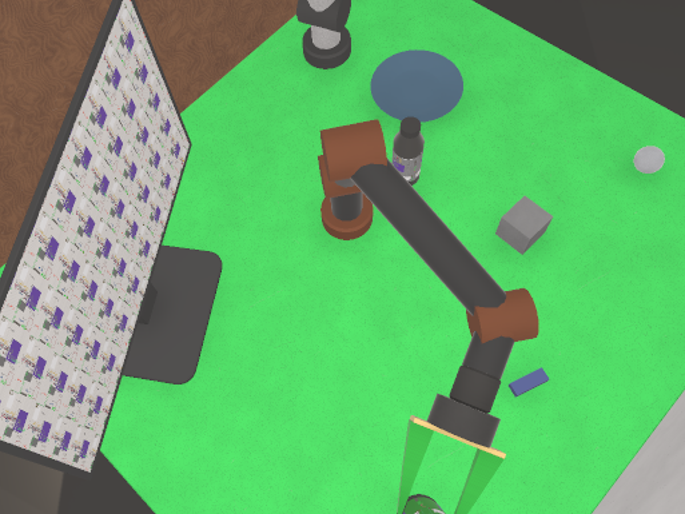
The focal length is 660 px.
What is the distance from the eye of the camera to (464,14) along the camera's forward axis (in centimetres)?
125.1

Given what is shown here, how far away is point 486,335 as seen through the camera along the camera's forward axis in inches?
31.16

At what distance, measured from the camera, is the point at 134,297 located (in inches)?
35.27

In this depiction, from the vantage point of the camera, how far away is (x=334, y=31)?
115.1 centimetres

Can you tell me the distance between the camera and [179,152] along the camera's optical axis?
100.3 centimetres

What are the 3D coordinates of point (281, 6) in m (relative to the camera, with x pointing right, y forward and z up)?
(-0.128, 1.351, 0.517)

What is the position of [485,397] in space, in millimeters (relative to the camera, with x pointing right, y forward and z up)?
(167, 786, -166)

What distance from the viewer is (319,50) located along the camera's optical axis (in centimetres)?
118.1

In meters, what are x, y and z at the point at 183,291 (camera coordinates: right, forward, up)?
(-0.250, 1.010, -0.055)

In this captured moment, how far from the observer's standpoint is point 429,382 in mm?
950

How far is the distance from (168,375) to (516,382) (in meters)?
0.50

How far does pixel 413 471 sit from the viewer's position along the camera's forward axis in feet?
2.60

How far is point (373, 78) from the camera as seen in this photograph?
3.848 feet
